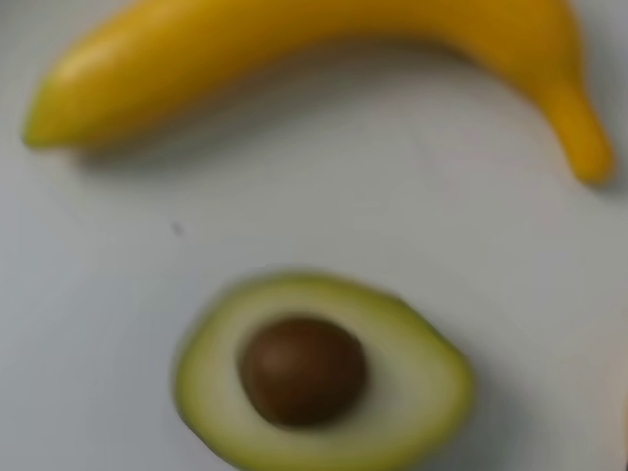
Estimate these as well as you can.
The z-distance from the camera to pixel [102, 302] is two hundred ninety-one millimetres.
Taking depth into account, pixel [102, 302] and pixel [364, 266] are ninety-three millimetres apart.
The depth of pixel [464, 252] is two hundred eighty-eight millimetres.
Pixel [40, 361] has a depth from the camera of two hundred ninety millimetres.
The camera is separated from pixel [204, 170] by two hundred ninety-four millimetres.
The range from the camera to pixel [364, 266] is two hundred eighty-nine millimetres.
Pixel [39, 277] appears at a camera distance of two hundred ninety-two millimetres.
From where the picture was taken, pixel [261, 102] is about two hundred ninety-five millimetres away.
